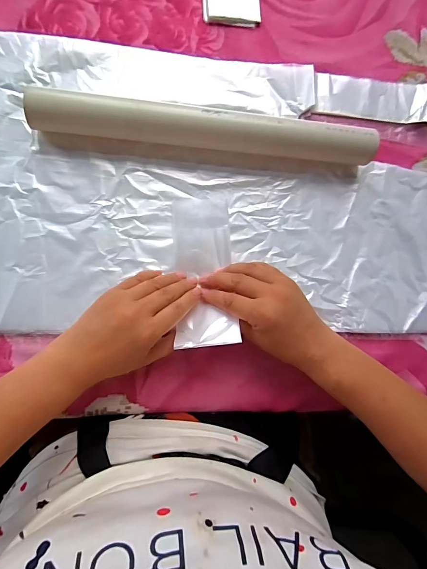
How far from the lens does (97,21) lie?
0.340 metres

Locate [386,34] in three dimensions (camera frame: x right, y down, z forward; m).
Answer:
(0.212, -0.308, 0.395)

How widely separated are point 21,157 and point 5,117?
0.043 metres

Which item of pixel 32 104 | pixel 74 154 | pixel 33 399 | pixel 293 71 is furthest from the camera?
pixel 293 71

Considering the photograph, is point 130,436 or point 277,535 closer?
point 277,535

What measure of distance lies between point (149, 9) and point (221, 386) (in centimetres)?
42.4

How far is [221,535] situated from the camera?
199mm

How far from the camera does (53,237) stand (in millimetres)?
323

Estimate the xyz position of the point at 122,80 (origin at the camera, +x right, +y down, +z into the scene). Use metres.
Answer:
(-0.098, -0.221, 0.340)

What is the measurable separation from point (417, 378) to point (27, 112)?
19.58 inches

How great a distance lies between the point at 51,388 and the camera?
0.848ft

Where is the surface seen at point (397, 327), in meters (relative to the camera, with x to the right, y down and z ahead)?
(0.207, 0.048, 0.374)

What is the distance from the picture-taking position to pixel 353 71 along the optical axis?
15.42 inches

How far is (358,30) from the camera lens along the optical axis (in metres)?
0.390

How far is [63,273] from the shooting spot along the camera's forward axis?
323 millimetres

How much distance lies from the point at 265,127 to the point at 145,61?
0.155m

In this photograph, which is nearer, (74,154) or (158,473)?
(158,473)

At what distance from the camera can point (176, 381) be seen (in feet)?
1.122

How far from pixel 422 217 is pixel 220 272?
257 millimetres

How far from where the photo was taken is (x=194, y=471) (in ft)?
0.879

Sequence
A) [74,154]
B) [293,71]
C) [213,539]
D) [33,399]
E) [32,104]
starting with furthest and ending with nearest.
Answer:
[293,71], [74,154], [32,104], [33,399], [213,539]

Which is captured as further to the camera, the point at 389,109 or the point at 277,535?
the point at 389,109

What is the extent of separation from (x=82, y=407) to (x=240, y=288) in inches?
7.88
